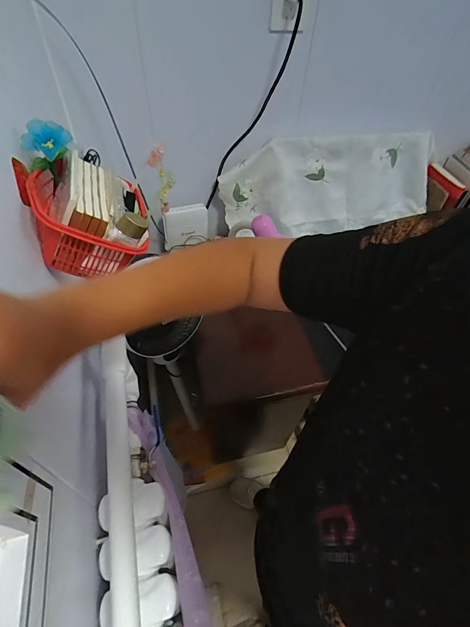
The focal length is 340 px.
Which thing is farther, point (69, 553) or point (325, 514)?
point (69, 553)

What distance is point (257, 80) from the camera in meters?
0.965

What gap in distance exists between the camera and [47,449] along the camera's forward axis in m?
0.562

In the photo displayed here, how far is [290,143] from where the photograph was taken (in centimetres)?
94.7

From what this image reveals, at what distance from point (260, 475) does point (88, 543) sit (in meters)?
1.001

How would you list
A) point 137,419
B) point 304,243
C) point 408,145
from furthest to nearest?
point 408,145
point 137,419
point 304,243

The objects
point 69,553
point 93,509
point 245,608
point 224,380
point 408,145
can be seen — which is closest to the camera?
point 69,553

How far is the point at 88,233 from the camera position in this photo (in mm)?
449

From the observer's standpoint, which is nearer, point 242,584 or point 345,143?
point 345,143

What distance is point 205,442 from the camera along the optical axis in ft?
4.478

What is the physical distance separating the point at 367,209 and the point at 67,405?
102.0 centimetres

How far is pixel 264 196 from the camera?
102.5 cm

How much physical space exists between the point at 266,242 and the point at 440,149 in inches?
42.56

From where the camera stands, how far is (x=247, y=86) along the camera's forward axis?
970 millimetres

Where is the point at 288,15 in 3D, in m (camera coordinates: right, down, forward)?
(0.121, -0.669, 0.766)

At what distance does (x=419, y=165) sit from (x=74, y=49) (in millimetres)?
1011

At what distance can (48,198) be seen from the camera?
567 mm

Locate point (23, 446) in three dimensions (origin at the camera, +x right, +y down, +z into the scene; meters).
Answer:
(-0.338, 0.212, 0.546)

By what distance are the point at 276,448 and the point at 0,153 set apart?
1.310 m

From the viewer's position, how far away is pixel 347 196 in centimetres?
106.3

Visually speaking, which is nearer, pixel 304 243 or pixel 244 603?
pixel 304 243

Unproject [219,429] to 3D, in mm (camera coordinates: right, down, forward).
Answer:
(-62, 463, 1360)

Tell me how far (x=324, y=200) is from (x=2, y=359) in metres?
1.036
